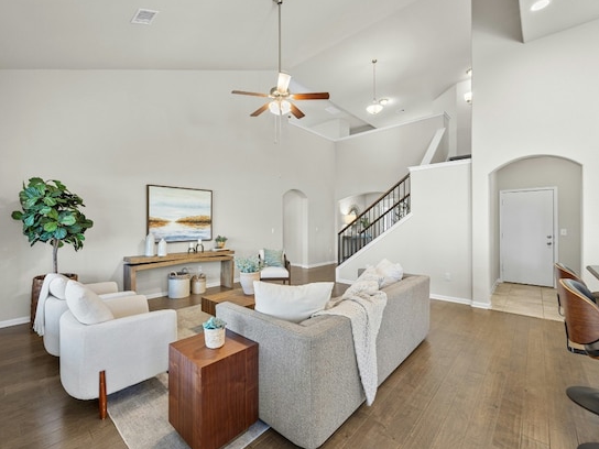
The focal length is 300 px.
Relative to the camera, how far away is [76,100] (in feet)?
13.7

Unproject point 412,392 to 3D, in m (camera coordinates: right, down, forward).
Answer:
(0.89, 1.34, 2.45)

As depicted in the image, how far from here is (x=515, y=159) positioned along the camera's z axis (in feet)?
15.2

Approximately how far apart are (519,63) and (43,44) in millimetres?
6384

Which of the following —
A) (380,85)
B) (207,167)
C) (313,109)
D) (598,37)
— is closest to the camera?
(598,37)

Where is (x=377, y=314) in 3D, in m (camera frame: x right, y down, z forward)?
(0.57, 0.67, 2.28)

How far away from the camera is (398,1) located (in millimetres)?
4581

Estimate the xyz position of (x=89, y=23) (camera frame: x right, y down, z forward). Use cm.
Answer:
(-241, -230, 323)

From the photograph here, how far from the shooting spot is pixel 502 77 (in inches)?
186

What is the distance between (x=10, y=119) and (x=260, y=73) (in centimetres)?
446

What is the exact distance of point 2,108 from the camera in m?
3.61

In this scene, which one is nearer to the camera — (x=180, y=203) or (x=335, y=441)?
(x=335, y=441)

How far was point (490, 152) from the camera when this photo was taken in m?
4.79

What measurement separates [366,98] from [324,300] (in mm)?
7635

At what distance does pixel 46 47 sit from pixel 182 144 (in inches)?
90.5

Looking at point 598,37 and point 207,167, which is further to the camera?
point 207,167

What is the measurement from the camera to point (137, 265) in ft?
14.7

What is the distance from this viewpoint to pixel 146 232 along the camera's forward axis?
194 inches

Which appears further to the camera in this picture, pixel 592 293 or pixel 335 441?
pixel 592 293

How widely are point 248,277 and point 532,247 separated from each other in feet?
19.3

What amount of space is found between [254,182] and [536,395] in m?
5.62

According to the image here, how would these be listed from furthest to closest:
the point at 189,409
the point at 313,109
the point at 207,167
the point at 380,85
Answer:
the point at 313,109
the point at 380,85
the point at 207,167
the point at 189,409

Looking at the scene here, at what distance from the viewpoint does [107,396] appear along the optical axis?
2239mm
